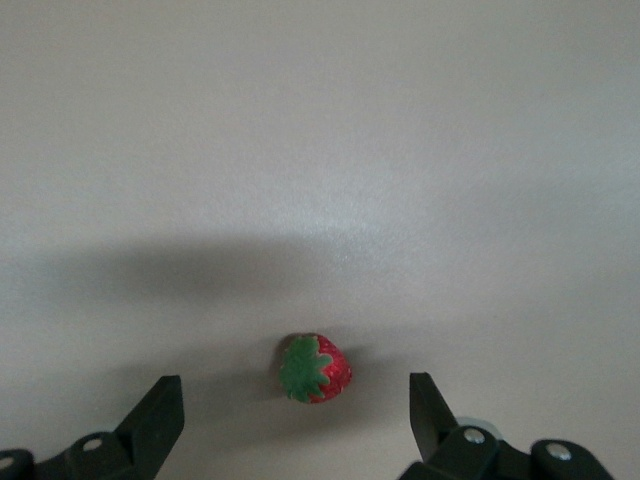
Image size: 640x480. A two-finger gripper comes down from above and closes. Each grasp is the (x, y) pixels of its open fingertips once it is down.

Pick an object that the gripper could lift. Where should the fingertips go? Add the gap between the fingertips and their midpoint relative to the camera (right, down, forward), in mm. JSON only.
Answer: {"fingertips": [[257, 382], [364, 346]], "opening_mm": 56, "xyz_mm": [-5, 61, 194]}

